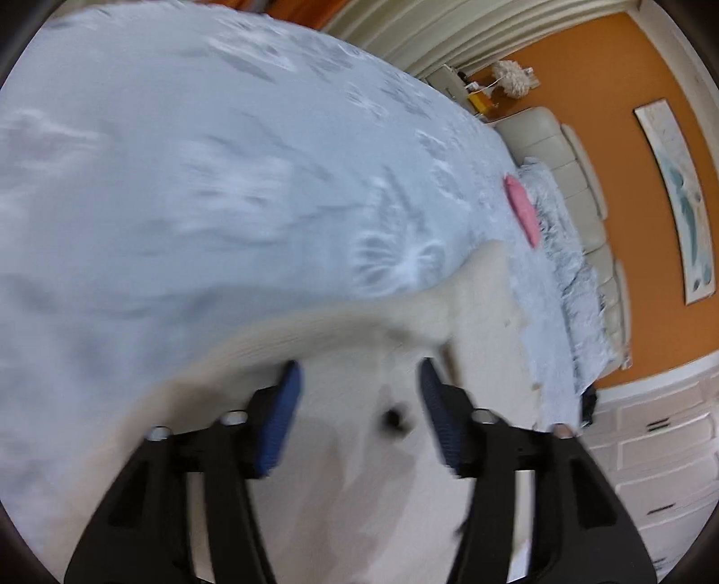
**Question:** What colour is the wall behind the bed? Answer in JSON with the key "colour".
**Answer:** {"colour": "orange"}

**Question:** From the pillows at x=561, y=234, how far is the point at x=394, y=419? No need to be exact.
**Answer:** About 1379 millimeters

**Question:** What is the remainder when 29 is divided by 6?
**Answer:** The remainder is 5.

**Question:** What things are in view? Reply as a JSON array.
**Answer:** ["bed", "patterned bedspread", "cream fabric", "headboard", "pillow", "wall picture", "drawers", "curtain", "lamp", "gripper fingers"]

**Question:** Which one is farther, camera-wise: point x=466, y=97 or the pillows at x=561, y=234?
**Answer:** Point x=466, y=97

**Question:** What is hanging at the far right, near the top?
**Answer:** A wall picture

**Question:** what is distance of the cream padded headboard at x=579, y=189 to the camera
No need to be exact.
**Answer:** About 1141 millimeters

